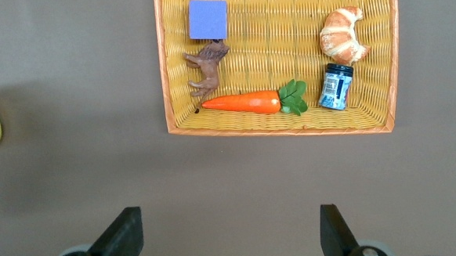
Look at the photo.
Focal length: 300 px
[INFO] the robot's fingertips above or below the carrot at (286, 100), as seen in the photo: Below.
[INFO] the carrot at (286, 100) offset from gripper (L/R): Right by 7.5 centimetres.
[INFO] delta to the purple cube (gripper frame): Left by 5.7 centimetres, up by 16.1 centimetres, forward by 34.2 centimetres.
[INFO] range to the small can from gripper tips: 40.6 centimetres.
